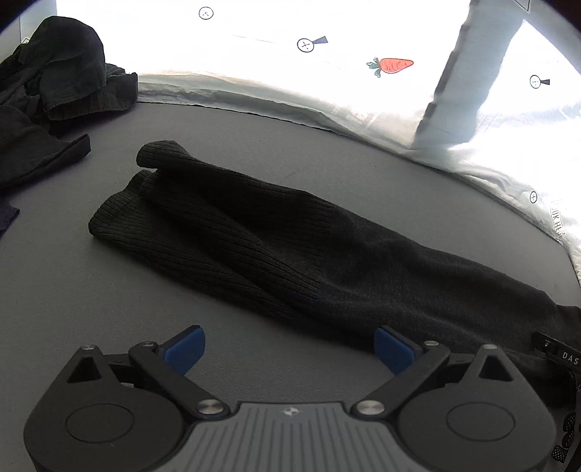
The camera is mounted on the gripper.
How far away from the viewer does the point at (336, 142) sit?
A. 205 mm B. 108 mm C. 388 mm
C.
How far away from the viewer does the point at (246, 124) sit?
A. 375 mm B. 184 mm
A.
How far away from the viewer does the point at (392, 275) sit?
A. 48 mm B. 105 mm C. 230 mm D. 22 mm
C.
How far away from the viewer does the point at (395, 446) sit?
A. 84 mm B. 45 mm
B.
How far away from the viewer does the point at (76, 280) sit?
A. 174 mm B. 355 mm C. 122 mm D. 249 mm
A.
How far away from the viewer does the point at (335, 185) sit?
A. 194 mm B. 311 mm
B.
